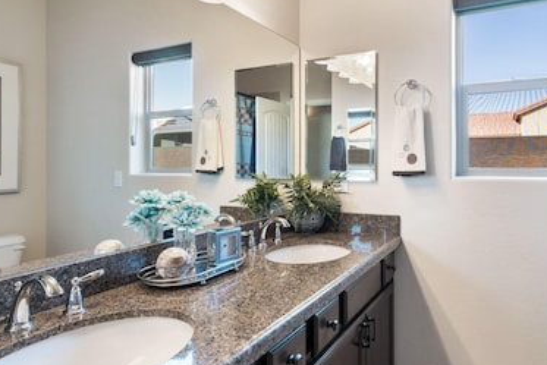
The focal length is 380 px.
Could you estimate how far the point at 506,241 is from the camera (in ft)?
5.08

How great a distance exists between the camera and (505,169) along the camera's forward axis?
1.63 m

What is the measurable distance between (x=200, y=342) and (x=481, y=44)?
1.73 metres

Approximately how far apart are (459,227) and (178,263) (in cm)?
122

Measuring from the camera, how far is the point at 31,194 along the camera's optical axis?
111cm

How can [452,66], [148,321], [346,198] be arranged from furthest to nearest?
[346,198] > [452,66] > [148,321]

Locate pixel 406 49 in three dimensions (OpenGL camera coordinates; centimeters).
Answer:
(66, 66, -175)

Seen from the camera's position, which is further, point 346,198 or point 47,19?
point 346,198

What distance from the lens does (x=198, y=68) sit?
5.02 ft

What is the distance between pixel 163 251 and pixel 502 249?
1379mm

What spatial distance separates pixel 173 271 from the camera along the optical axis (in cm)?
120

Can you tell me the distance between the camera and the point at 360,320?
4.70 ft

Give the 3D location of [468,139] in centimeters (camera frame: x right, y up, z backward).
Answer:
(96, 21, -171)

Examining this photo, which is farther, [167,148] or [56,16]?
[167,148]

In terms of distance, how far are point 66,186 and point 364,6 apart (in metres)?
1.56

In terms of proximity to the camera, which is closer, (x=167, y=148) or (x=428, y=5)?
(x=167, y=148)

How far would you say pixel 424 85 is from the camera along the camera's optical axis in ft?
5.60

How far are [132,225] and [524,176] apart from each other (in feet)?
5.30

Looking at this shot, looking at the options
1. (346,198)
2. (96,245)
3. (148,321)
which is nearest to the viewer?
(148,321)

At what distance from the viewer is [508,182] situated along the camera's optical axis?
1.53 meters

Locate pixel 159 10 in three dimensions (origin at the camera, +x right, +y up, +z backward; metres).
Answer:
(-0.38, 0.60, -1.37)

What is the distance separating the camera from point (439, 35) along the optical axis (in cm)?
165

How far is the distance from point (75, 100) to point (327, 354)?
1047 millimetres
